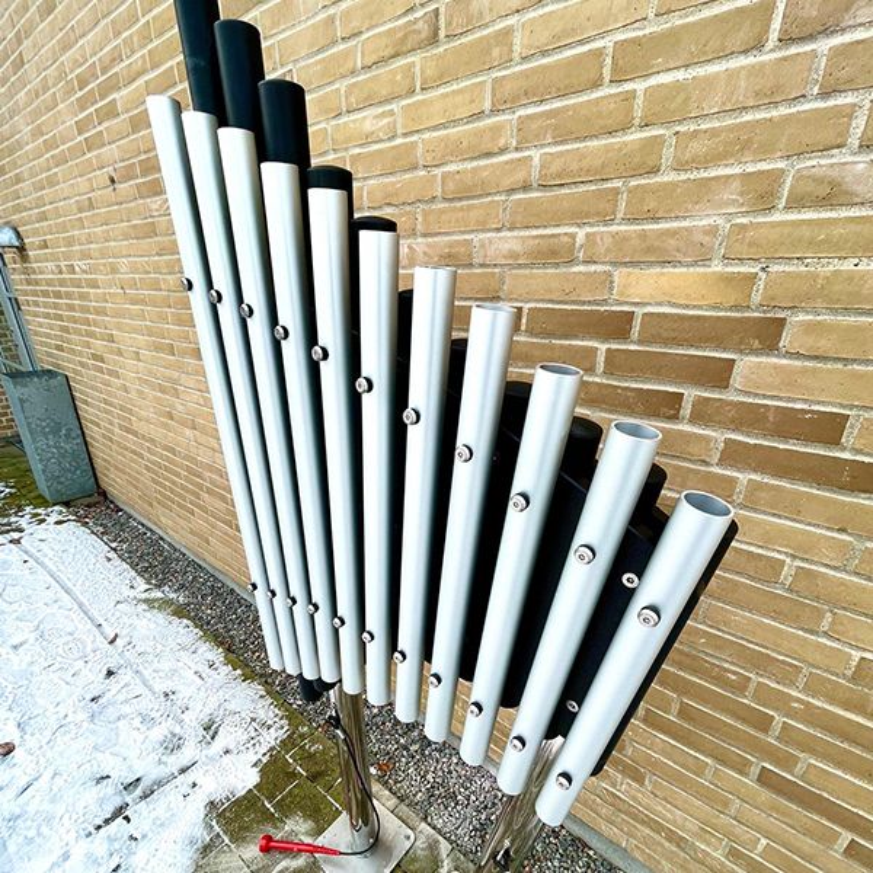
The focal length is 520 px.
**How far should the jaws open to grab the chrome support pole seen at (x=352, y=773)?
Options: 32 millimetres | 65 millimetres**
65 millimetres

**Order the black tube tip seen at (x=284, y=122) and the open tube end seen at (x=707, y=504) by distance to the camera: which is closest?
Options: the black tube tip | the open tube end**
the open tube end

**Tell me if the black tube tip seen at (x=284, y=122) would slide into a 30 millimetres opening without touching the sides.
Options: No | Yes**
No

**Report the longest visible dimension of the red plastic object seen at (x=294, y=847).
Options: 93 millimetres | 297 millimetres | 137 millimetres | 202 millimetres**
202 millimetres

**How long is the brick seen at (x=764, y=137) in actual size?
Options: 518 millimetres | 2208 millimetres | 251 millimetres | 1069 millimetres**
251 millimetres

